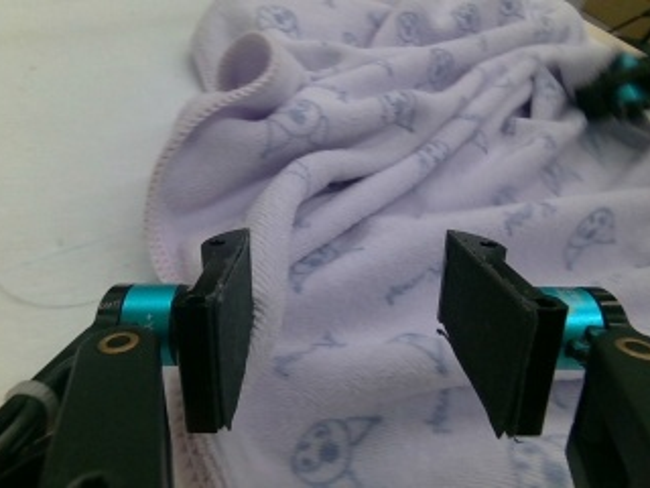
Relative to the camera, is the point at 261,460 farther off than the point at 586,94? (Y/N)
N.
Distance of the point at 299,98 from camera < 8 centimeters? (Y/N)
N.
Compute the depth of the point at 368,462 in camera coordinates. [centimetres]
11.0
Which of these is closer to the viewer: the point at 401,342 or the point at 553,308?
point at 553,308
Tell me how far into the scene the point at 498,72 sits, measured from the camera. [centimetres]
25.6
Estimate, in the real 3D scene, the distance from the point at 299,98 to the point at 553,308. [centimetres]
13.4
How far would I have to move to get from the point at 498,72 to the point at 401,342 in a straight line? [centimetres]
19.1
